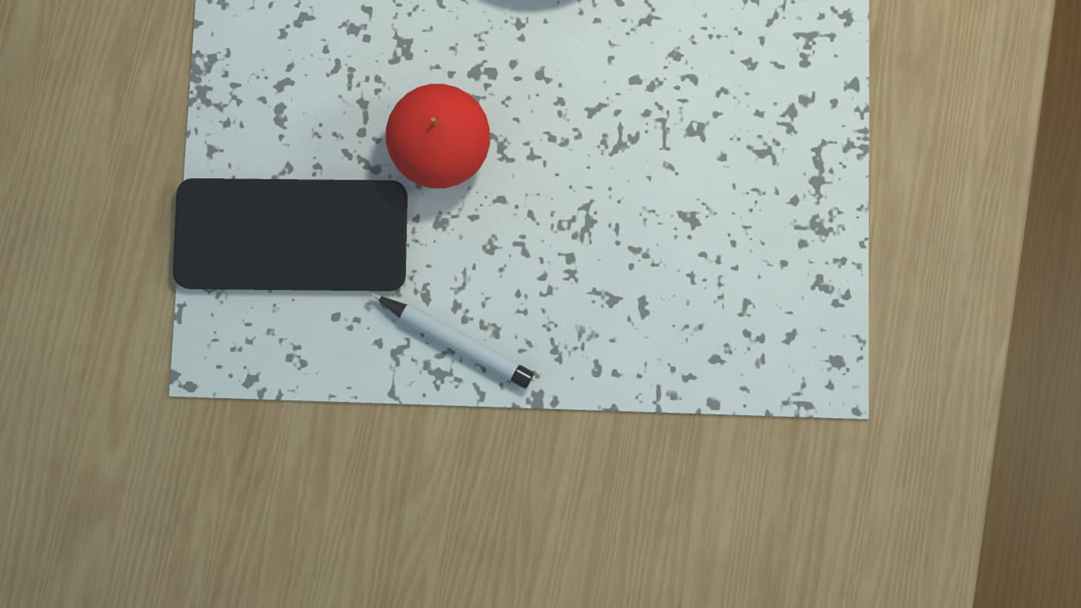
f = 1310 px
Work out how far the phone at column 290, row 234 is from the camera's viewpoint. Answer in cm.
83.2
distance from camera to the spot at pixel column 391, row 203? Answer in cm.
83.5
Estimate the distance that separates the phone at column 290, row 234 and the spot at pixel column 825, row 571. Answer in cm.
39.7
